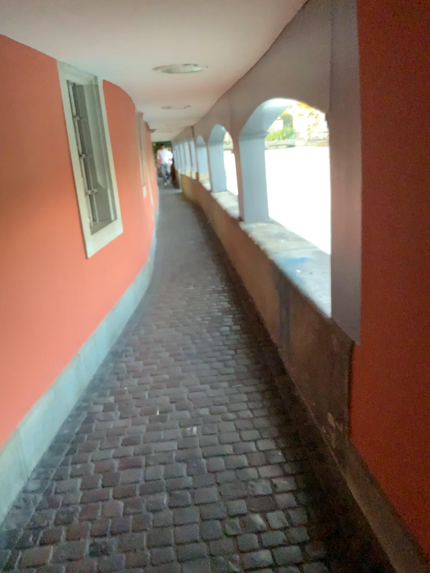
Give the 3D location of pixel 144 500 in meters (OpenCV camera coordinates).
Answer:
(-0.30, 0.90, 2.04)

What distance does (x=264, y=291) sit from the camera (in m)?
3.91

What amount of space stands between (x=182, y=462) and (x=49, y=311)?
1059mm

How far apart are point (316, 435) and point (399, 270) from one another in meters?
1.21

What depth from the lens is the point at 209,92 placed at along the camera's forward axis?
184 inches

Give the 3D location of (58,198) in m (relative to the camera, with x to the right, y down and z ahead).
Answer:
(-0.91, -0.51, 2.82)

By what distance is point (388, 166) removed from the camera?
1396 millimetres

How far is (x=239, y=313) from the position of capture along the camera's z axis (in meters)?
4.15

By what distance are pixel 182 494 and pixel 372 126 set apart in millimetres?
1610

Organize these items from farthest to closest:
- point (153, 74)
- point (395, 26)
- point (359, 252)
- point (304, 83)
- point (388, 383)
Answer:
point (153, 74) > point (304, 83) > point (359, 252) > point (388, 383) > point (395, 26)

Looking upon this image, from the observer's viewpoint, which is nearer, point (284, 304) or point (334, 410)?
point (334, 410)

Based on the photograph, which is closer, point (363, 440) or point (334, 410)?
point (363, 440)

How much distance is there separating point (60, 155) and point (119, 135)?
1.56m

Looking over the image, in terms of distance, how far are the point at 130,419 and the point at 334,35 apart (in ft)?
6.80

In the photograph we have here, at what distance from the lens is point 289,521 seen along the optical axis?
1869 millimetres

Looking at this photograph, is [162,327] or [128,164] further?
[128,164]

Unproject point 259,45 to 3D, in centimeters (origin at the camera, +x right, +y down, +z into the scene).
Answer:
(25, -137, 273)

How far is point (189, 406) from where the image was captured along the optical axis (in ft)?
9.02

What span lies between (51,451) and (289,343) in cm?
143

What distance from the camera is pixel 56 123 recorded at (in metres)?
2.84

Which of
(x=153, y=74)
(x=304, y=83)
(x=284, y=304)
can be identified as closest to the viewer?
(x=304, y=83)

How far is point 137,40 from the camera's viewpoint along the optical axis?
2.50 m

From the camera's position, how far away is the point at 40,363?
2.45 m
